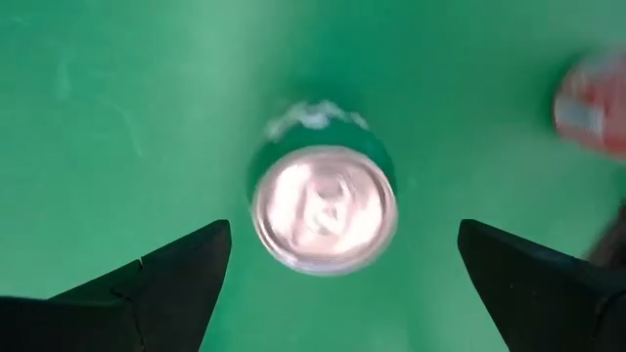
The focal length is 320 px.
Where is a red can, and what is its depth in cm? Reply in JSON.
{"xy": [590, 102], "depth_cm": 20.3}
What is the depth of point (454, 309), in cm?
32.3
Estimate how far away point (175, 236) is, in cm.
26.4
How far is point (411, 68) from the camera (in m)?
0.226
